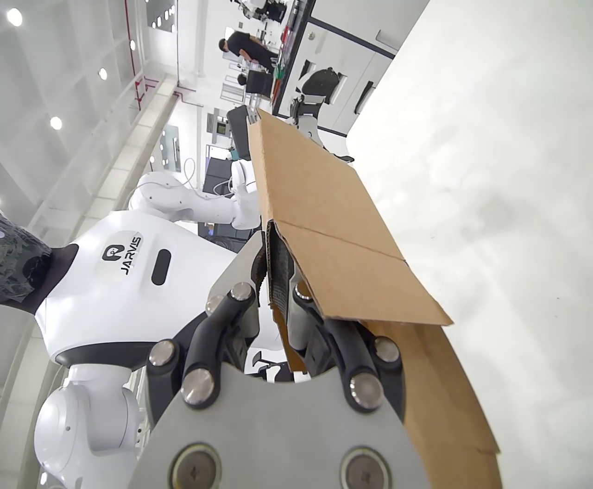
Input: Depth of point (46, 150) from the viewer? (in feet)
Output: 10.3 ft
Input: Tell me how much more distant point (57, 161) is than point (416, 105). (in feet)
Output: 9.5 ft
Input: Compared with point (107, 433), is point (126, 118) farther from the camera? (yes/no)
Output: yes
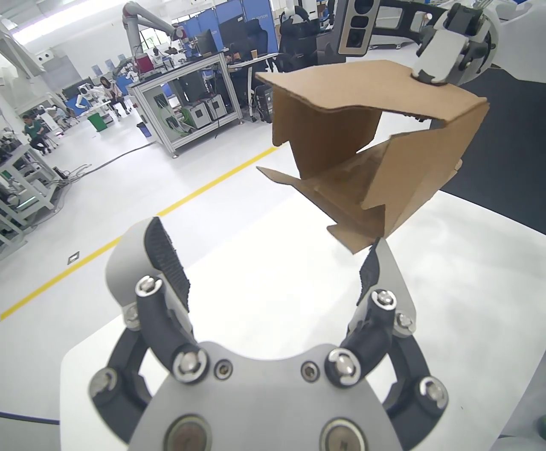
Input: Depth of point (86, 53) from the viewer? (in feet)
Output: 16.0 ft
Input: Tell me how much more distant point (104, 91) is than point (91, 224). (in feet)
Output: 11.0 ft
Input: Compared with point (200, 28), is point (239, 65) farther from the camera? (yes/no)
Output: no
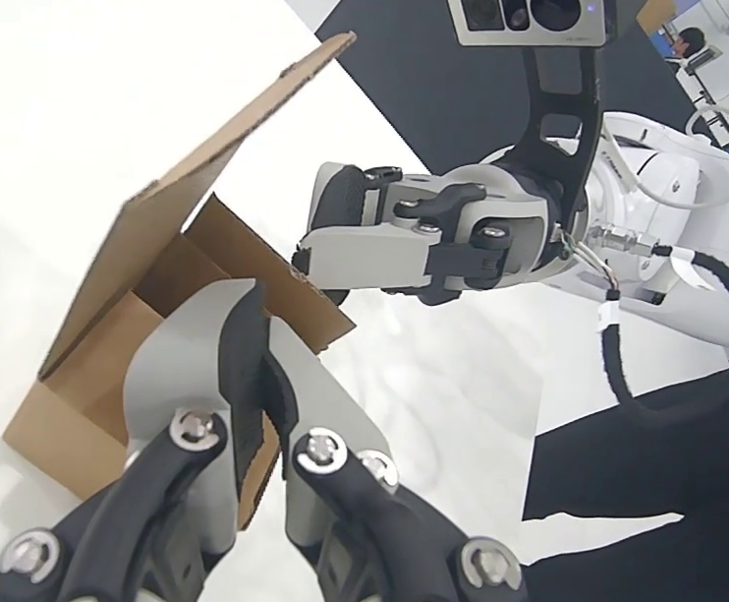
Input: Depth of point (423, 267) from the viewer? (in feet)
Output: 0.6 ft
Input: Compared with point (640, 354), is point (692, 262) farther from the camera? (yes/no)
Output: no
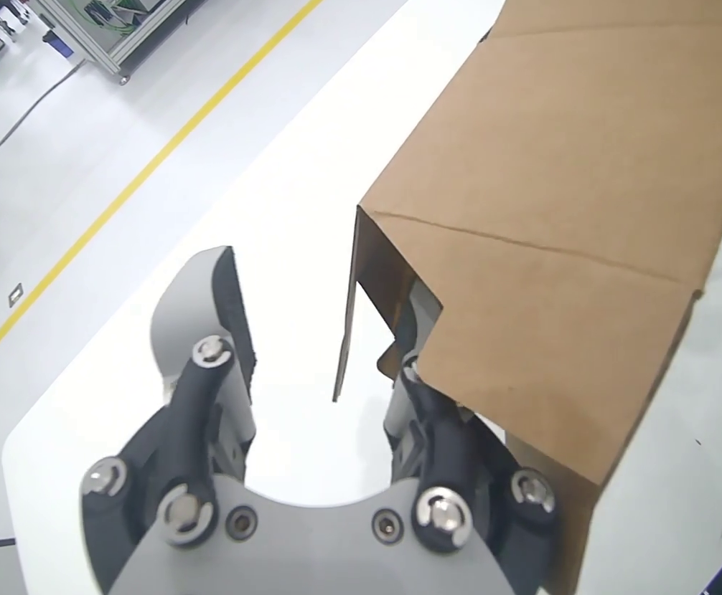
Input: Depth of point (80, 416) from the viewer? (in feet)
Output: 1.3 ft
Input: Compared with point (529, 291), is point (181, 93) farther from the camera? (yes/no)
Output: yes
